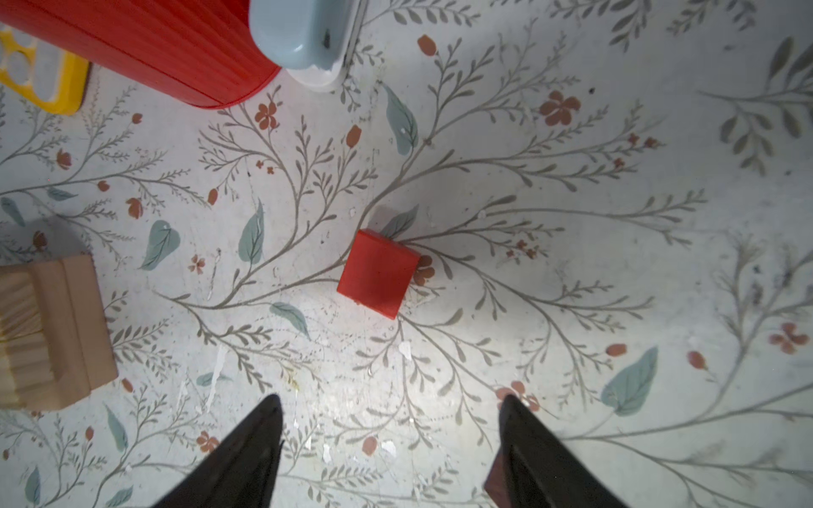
How wide does the red cube at (x=378, y=272) measure? -> 3.0 centimetres.
How far does the red cube at (x=378, y=272) lie from the point of view of this shot? -> 12.9 centimetres.
